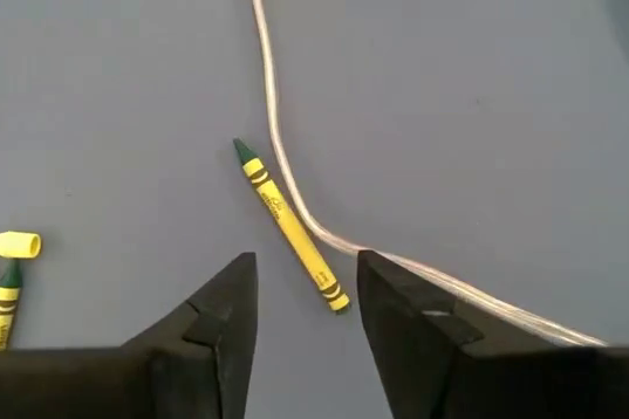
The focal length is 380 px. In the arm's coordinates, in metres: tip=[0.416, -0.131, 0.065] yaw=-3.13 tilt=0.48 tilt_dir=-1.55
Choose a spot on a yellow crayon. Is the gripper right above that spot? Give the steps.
Yellow crayon: at (255, 171)
Where the gripper would land: (293, 267)
Offset right in the picture ~ -0.018 m
Offset up in the picture ~ 0.043 m
Picture right, in the arm's axes = (cos(yaw), sin(yaw)) = (cos(-3.13), sin(-3.13)) = (-1.000, -0.012)
Picture up, in the arm's axes = (-sin(yaw), cos(yaw)) = (0.012, -1.000)
Move = offset right * picture right + offset up * picture up = -0.018 * (-1.000, -0.012) + 0.043 * (0.012, -1.000) = (0.019, -0.043) m
Goal = tip + move = (0.416, -0.131) + (0.019, -0.043) = (0.435, -0.174) m
Length of the move = sqrt(0.019**2 + (-0.043)**2) = 0.047 m
Lined up (within 0.02 m)? 0.047 >= 0.02, so no
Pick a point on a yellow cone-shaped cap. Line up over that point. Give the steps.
Yellow cone-shaped cap: at (14, 245)
Where the gripper would land: (293, 267)
Offset right in the picture ~ -0.124 m
Offset up in the picture ~ 0.009 m
Picture right, in the arm's axes = (cos(yaw), sin(yaw)) = (cos(-3.13), sin(-3.13)) = (-1.000, -0.012)
Picture up, in the arm's axes = (-sin(yaw), cos(yaw)) = (0.012, -1.000)
Move = offset right * picture right + offset up * picture up = -0.124 * (-1.000, -0.012) + 0.009 * (0.012, -1.000) = (0.124, -0.008) m
Goal = tip + move = (0.416, -0.131) + (0.124, -0.008) = (0.540, -0.139) m
Length of the move = sqrt(0.124**2 + (-0.008)**2) = 0.124 m
Lined up to begin with (within 0.02 m)? 0.124 >= 0.02, so no
